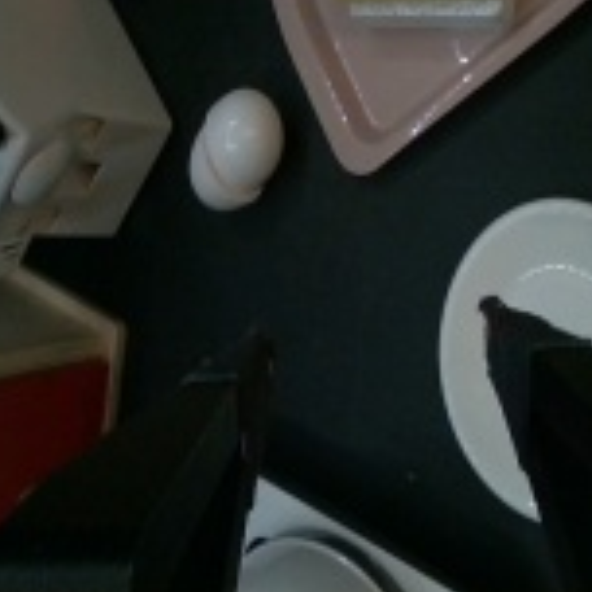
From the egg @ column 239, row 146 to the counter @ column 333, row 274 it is 6.9 centimeters.
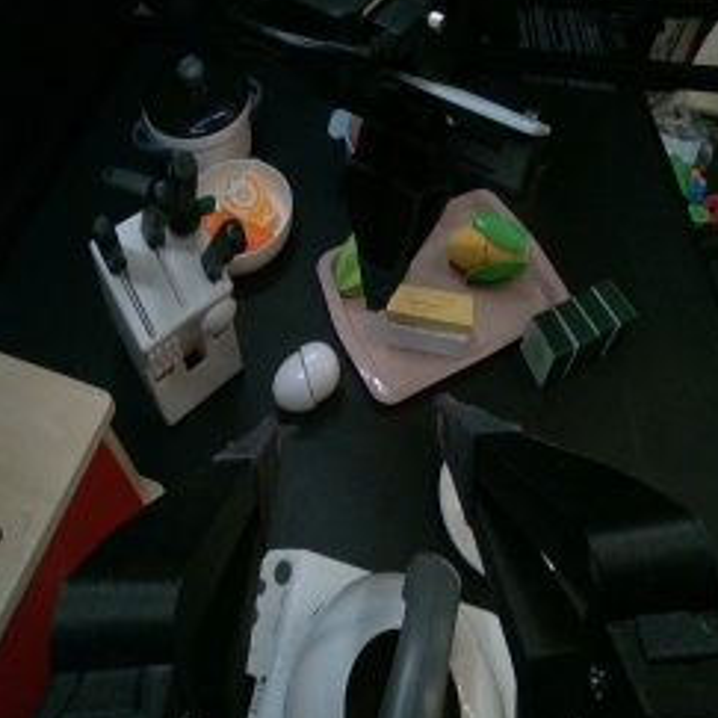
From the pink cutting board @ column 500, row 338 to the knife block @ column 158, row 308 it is 30.2 centimeters.
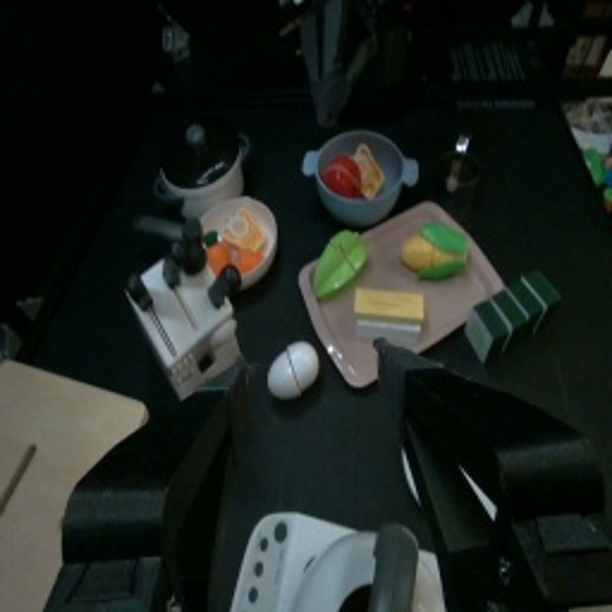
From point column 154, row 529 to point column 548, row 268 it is 54.0 centimeters.
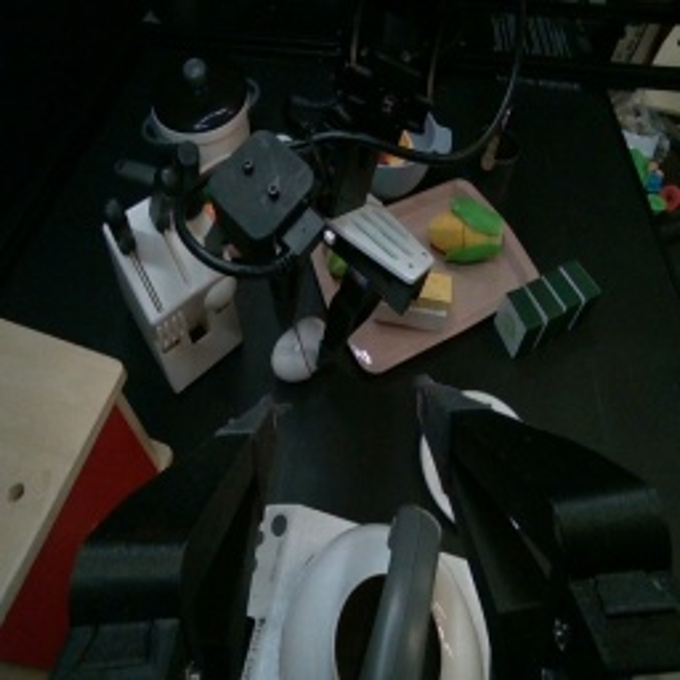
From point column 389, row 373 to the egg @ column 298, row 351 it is 9.3 centimeters.
